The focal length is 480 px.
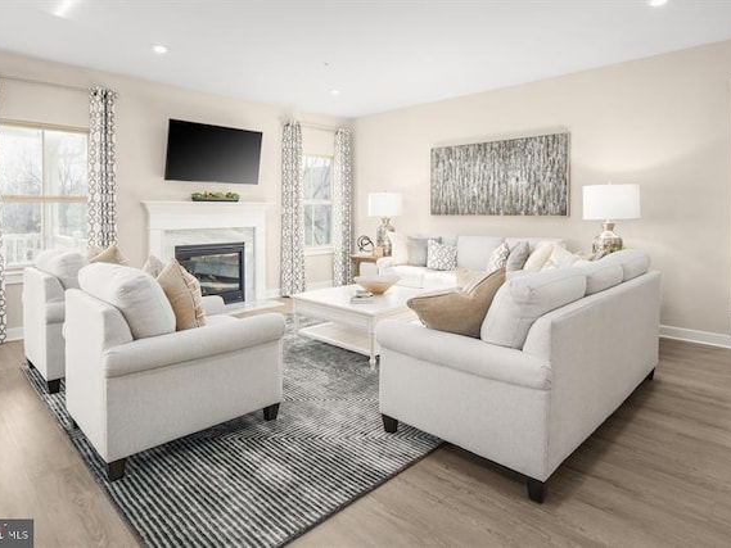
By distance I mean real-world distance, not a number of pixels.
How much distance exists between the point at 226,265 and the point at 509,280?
4.68 meters

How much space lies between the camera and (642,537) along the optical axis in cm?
181

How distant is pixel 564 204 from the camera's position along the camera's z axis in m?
5.25

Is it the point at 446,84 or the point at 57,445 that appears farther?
the point at 446,84

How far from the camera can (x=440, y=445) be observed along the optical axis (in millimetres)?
2487

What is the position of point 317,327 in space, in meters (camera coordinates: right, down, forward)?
(-0.43, 0.49, 4.36)

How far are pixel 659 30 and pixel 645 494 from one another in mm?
3696

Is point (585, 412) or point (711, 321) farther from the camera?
point (711, 321)

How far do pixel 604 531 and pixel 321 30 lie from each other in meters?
3.80

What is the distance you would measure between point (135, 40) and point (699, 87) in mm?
4983

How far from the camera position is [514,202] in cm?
563

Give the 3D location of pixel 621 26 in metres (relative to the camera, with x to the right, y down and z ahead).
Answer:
(2.04, -1.98, 3.91)

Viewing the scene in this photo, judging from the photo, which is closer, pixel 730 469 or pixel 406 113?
pixel 730 469

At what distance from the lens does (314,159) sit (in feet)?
23.8

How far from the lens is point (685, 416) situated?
9.58 ft

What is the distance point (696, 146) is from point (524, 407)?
12.5 ft

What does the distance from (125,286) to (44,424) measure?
1.23 metres

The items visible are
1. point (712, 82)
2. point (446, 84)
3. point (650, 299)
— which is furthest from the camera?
point (446, 84)

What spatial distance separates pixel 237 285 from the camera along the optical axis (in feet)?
20.6

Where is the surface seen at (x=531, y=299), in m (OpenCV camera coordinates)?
(0.69, 0.11, 2.03)

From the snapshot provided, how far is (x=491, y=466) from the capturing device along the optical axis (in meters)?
2.30

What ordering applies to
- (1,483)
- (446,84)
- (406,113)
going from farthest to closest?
(406,113) → (446,84) → (1,483)

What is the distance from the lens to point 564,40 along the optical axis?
4.18m
